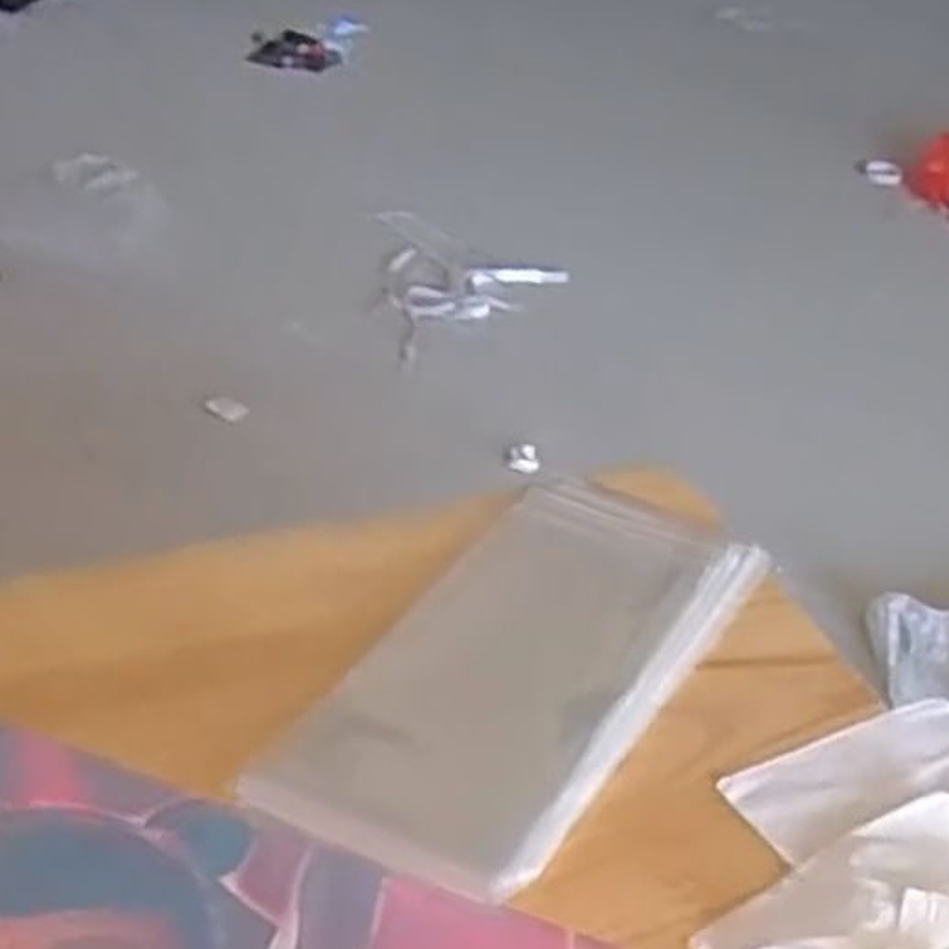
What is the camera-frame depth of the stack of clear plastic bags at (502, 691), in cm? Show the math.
Edge pixels: (361, 855), (694, 526)
Physical size parallel to the image plane: about 26.5 cm
Size in pixels = sqrt((694 - 361)^2 + (855 - 526)^2) = 468 px
Focal length: about 1380 px
Distance = focal length * physical size / size in pixels = 1380 * 26.5 / 468 = 78.1 cm
